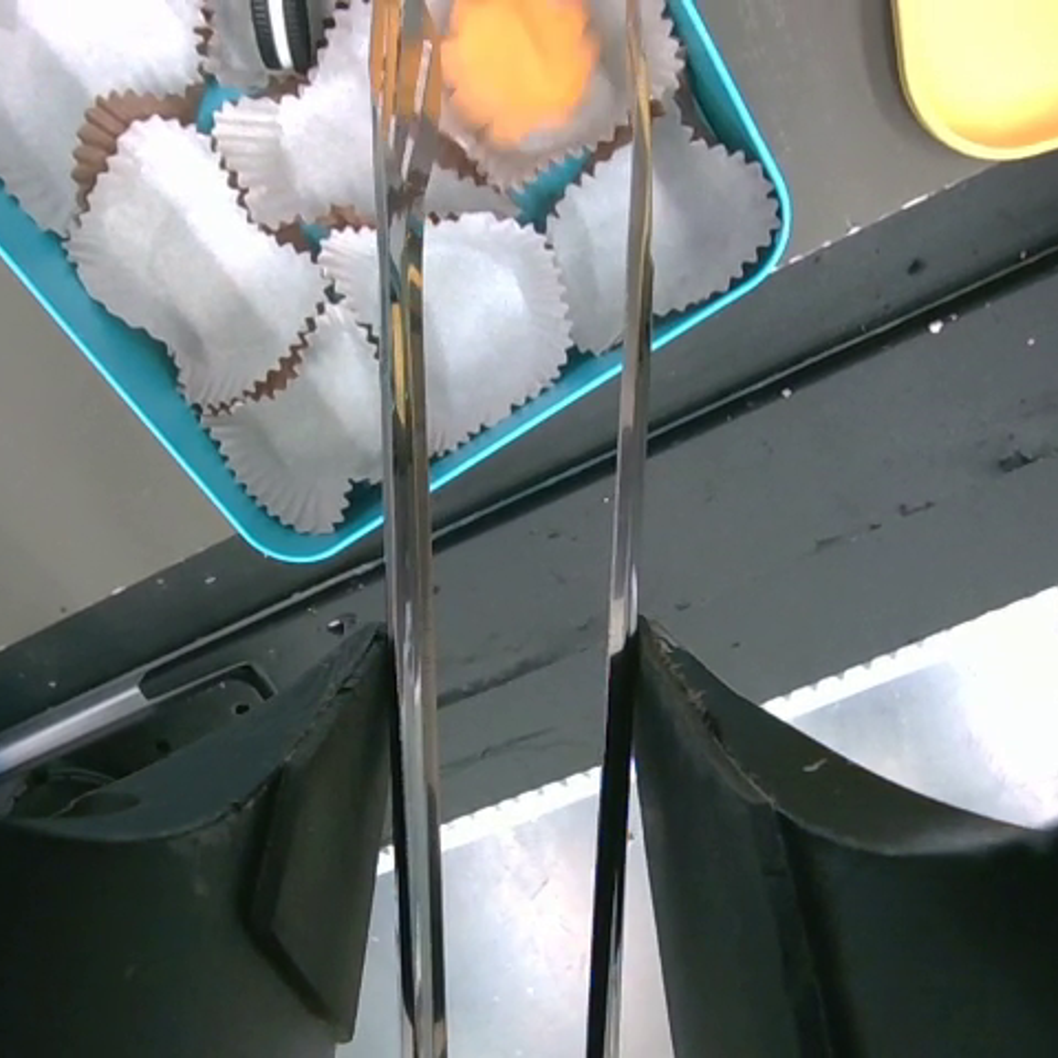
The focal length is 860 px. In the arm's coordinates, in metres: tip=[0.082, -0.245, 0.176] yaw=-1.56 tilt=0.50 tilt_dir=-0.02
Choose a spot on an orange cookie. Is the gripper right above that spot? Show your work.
Orange cookie: at (516, 56)
Where the gripper would land: (508, 446)
Error right in the image ≈ 0.004 m
Error up in the image ≈ 0.109 m
Image right, in the arm's axes = (cos(yaw), sin(yaw)) = (cos(-1.56), sin(-1.56)) = (0.011, -1.000)
Image up, in the arm's axes = (-sin(yaw), cos(yaw)) = (1.000, 0.011)
Move = error right · image right + error up · image up = 0.004 · (0.011, -1.000) + 0.109 · (1.000, 0.011) = (0.109, -0.003) m
New position = tip + move = (0.082, -0.245) + (0.109, -0.003) = (0.191, -0.248) m
Length of the move = √(0.109² + (-0.003)²) = 0.109 m
Lined up (within 0.02 m)? 0.109 ≥ 0.02, so no
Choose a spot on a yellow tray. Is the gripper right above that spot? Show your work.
Yellow tray: at (1010, 78)
Where the gripper would land: (508, 446)
Error right in the image ≈ 0.153 m
Error up in the image ≈ 0.103 m
Image right, in the arm's axes = (cos(yaw), sin(yaw)) = (cos(-1.56), sin(-1.56)) = (0.011, -1.000)
Image up, in the arm's axes = (-sin(yaw), cos(yaw)) = (1.000, 0.011)
Move = error right · image right + error up · image up = 0.153 · (0.011, -1.000) + 0.103 · (1.000, 0.011) = (0.105, -0.152) m
New position = tip + move = (0.082, -0.245) + (0.105, -0.152) = (0.187, -0.397) m
Length of the move = √(0.105² + (-0.152)²) = 0.185 m
Lined up (within 0.02 m)? 0.185 ≥ 0.02, so no
